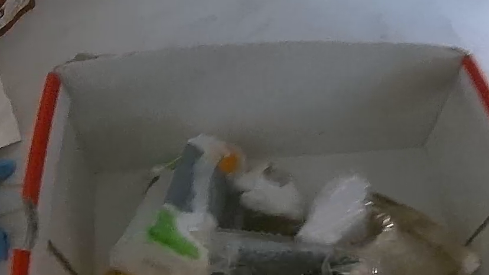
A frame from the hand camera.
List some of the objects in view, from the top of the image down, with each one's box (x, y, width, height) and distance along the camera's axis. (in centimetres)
clear plastic bag: [233, 163, 72, 74]; 29.0 cm
clear plastic bag: [297, 174, 73, 71]; 27.7 cm

